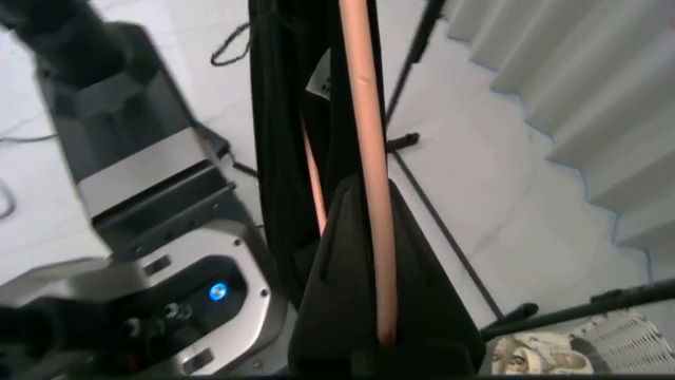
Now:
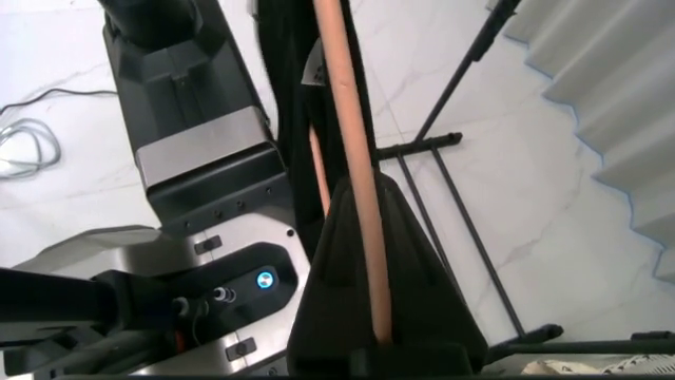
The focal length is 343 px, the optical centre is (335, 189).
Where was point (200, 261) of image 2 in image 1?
[151, 282]
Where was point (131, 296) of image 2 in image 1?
[68, 319]
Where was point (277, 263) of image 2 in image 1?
[228, 273]
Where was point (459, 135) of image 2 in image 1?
[416, 135]
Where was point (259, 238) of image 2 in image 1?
[208, 251]
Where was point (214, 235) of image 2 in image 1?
[163, 255]
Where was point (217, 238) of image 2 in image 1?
[166, 257]
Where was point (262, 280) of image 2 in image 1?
[214, 292]
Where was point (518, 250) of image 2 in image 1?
[486, 237]
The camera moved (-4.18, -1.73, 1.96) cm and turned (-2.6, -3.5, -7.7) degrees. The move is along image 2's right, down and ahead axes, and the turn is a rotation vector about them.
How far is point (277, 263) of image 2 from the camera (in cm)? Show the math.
Same point in image 1: (228, 273)
Lens distortion: small
Without the rotation = (228, 273) rotated by (2.6, 3.5, 7.7) degrees = (242, 242)
Parallax in x = 242 − 277 = -35 px
Pixels from centre = 242 − 335 = -93 px
Depth = (focal length × move right − pixels from centre × move ahead) ÷ parallax = (343 × (-4.18) − (-93) × 1.96) ÷ (-35) = (-1433.74 − (-182.28)) ÷ (-35) = -1251.46 ÷ (-35) = 35.8 cm
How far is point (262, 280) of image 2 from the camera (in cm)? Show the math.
Same point in image 1: (214, 292)
Lens distortion: small
Without the rotation = (214, 292) rotated by (2.6, 3.5, 7.7) degrees = (227, 258)
Parallax in x = 227 − 262 = -35 px
Pixels from centre = 227 − 335 = -108 px
Depth = (focal length × move right − pixels from centre × move ahead) ÷ parallax = (343 × (-4.18) − (-108) × 1.96) ÷ (-35) = (-1433.74 − (-211.68)) ÷ (-35) = -1222.06 ÷ (-35) = 34.9 cm
